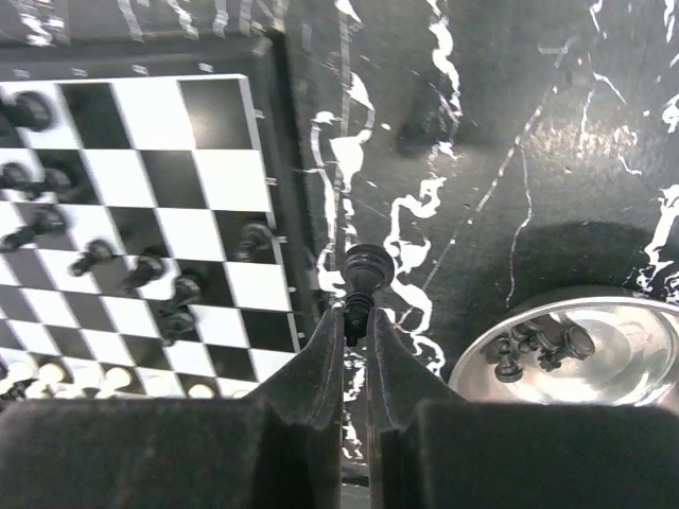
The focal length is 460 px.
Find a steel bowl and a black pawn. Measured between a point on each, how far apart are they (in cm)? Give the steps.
Steel bowl: at (672, 363), depth ≈ 23.6 cm
Black pawn: at (98, 255), depth ≈ 25.6 cm
Difference across the image ≈ 31.5 cm
Depth difference = 25.6 − 23.6 = 2.0 cm
Total distance = √(difference across the image² + depth difference²) = √(31.5² + 2.0²) = 31.6 cm
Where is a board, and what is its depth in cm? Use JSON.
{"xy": [169, 129], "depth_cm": 21.1}
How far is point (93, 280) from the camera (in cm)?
28.0
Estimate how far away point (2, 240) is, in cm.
23.0
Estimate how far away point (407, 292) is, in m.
0.25
